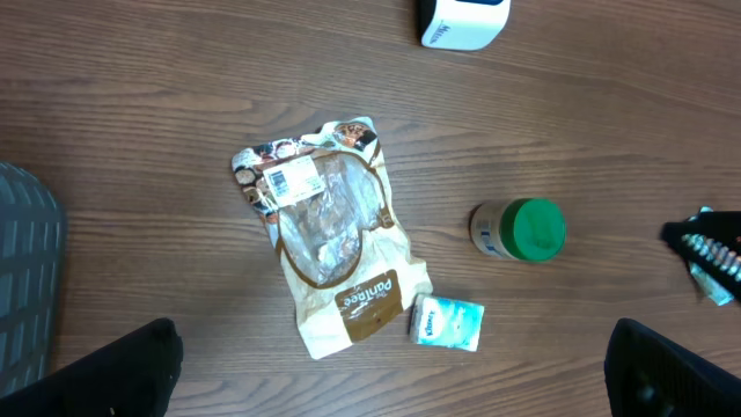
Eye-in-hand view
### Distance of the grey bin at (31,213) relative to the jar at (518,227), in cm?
39.6

